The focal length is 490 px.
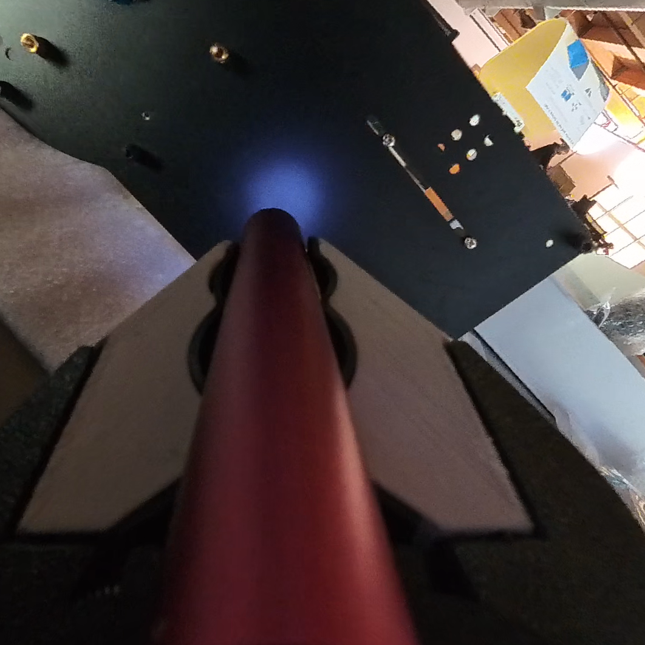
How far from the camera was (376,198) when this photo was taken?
0.656ft

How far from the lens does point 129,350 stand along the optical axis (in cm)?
9.0

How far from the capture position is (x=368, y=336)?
3.85 inches

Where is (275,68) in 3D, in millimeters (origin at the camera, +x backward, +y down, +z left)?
(-179, -97, 19)

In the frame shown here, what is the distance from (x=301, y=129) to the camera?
7.41 inches

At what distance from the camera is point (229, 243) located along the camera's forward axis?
0.414 feet

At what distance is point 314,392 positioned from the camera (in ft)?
0.224

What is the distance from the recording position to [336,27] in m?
0.174

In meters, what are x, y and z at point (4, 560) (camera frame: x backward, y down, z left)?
(-0.058, 0.029, 0.039)

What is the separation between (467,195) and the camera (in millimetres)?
201

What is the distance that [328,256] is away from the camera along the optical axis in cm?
12.2
